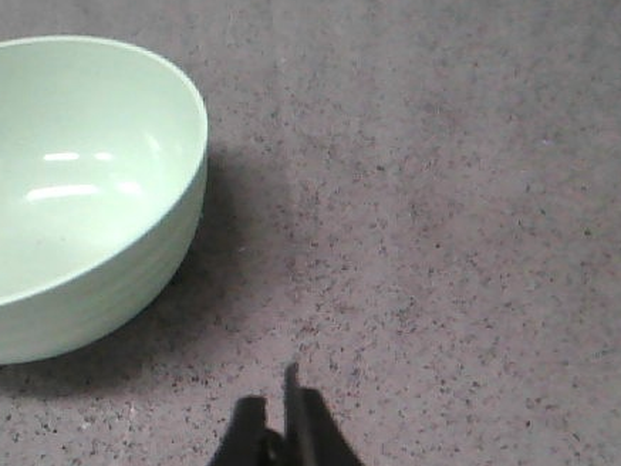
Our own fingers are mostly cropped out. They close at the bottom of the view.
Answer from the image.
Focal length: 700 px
### How far does the TCP still need to travel forward to reach the level of the bowl near 12,188 in centimetres? Use a full sentence.
Counting only the direction the gripper points, the bowl near 12,188 is ahead of the jaw tips by 30.3 centimetres.

### How far left/right must the TCP travel to sit in line with the bowl near 12,188 in centimetres? Use a full sentence.
The side-to-side move that centers the gripper on the bowl near 12,188 is 15.6 centimetres left.

